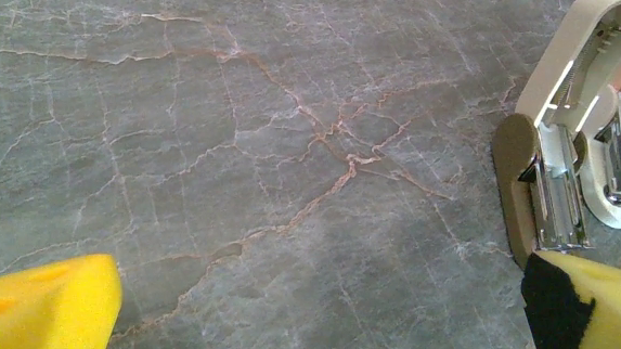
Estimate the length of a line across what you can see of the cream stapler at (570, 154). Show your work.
Actual size ≈ 8.9 cm
Opposite edges: (567, 13), (573, 247)
Apparent size = sqrt((573 - 567)^2 + (247 - 13)^2) = 234 px
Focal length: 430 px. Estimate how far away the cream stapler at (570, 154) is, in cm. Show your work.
Depth = focal length * actual size / apparent size = 430 * 8.9 / 234 = 16.4 cm
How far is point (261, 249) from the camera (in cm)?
14.4
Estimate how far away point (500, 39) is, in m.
0.231
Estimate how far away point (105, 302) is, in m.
0.090
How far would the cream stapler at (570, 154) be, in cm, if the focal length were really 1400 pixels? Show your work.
Depth = focal length * actual size / apparent size = 1400 * 8.9 / 234 = 53.2 cm
